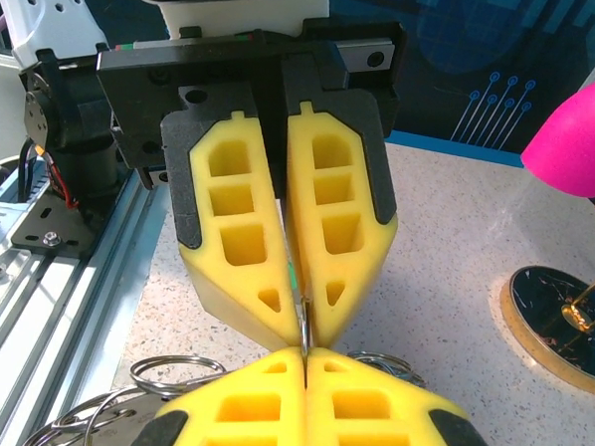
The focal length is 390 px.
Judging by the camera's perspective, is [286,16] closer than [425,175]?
Yes

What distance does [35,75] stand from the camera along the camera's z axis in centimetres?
31.3

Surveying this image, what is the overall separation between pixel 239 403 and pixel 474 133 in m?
0.809

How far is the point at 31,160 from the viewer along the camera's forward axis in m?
0.423

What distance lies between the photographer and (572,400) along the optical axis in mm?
368

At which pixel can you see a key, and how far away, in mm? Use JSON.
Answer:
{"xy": [305, 328], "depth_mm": 92}

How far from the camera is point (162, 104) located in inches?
4.65

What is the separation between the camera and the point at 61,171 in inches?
14.56

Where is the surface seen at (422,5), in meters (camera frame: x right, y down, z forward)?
(0.195, -0.340, 0.604)

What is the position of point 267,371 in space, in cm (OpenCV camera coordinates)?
(-0.6, 3.0, 7.8)

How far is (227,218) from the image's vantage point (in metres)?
0.097

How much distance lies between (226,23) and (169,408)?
11.1cm

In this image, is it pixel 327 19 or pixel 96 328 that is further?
pixel 96 328

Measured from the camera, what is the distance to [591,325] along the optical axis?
41.0cm

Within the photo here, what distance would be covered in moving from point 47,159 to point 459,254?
0.469 metres

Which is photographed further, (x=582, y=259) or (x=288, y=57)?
(x=582, y=259)

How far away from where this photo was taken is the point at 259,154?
10.3cm

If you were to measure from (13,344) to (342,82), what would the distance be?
1.050 ft
